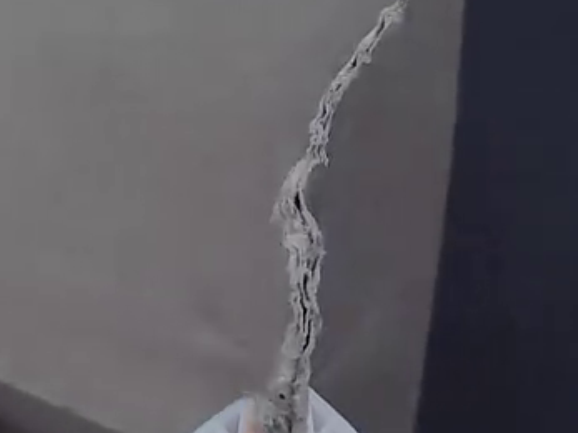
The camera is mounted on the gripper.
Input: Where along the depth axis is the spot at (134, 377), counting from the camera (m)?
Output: 0.235m
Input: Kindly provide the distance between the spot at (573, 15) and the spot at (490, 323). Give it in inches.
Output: 6.4in
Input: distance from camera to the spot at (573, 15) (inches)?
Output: 15.4in
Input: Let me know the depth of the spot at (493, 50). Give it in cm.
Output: 38.9cm
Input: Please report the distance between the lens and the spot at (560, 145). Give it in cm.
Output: 35.2cm
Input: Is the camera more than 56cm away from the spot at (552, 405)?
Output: no
